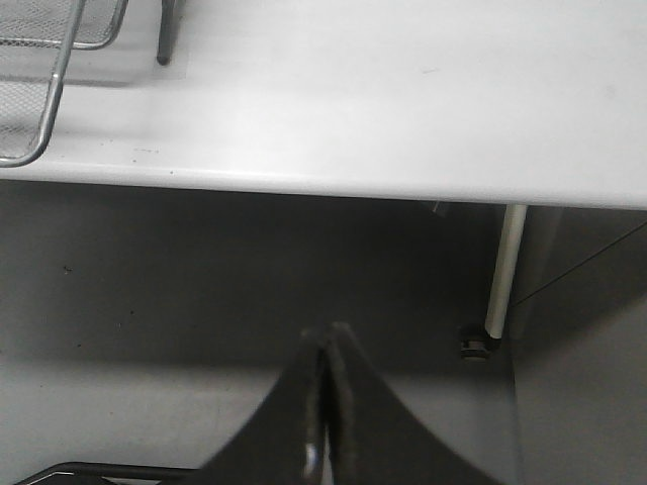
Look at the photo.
Query: Quick one: depth of the table leg at 503,273? Round it. Write numbers in words.
Result: Ninety-seven centimetres.
Query: What's the distance from my viewpoint to the spot at pixel 380,49? Round it. Write numbers in words.
Result: Forty-eight centimetres.
Query: Which lies at the greater depth: the spot at pixel 618,270 or the spot at pixel 475,176?
Result: The spot at pixel 618,270.
Query: what is distance of the spot at pixel 176,278 to the camera
Round it. Write numbers in words.
Result: One hundred seventeen centimetres.
Query: What distance separates the spot at pixel 26,194 from the camera? Round it. Write numbers in words.
Result: One hundred twenty-four centimetres.
Query: Check whether the distance from the camera to the spot at pixel 248,285 is below 54 centimetres.
Result: Nope.
